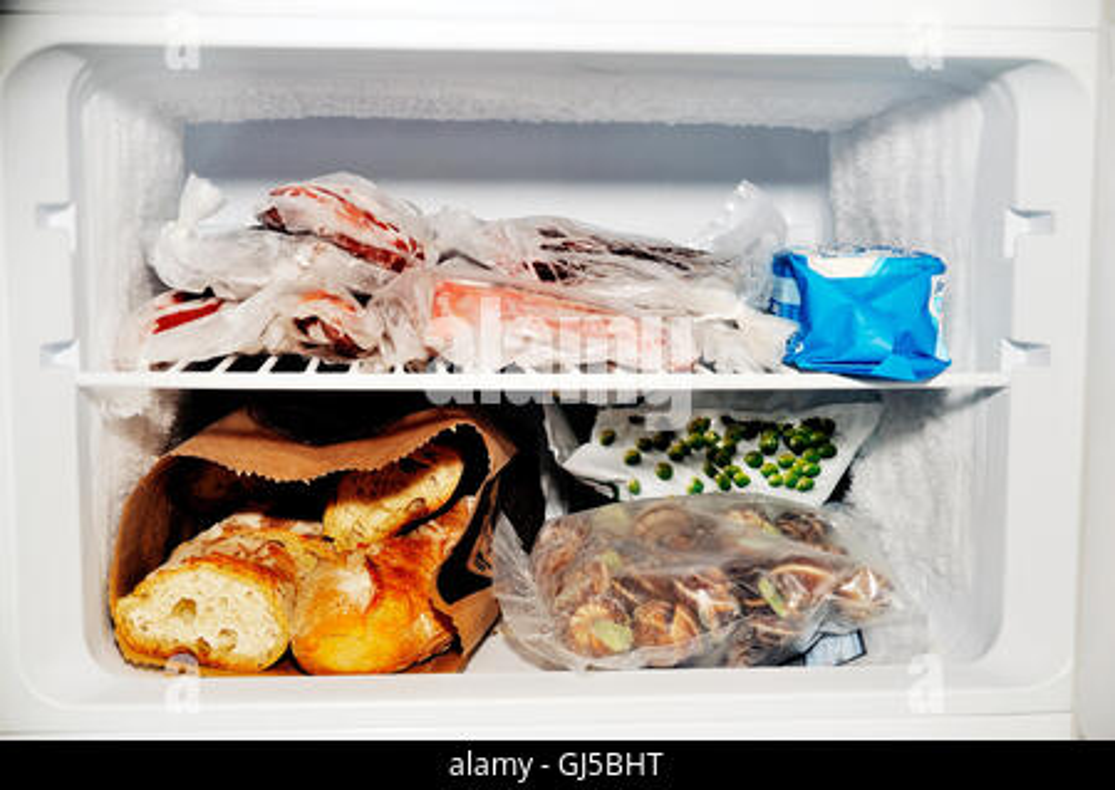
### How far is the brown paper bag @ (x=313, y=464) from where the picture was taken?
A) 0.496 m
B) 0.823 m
B

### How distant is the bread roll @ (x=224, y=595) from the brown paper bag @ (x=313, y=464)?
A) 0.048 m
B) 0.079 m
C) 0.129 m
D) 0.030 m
B

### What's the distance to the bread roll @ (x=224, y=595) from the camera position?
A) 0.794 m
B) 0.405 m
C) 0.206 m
A

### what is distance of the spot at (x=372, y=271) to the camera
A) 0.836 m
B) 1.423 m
A

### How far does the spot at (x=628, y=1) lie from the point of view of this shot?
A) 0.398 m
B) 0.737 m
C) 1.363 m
B

